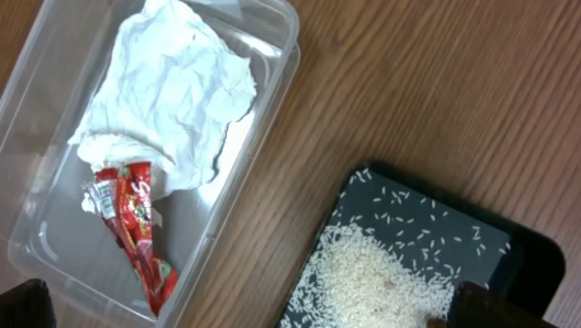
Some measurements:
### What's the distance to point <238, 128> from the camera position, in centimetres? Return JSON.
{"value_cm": 38.8}

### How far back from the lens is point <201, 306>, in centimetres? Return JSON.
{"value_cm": 40.1}

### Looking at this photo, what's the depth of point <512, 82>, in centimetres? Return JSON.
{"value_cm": 38.7}

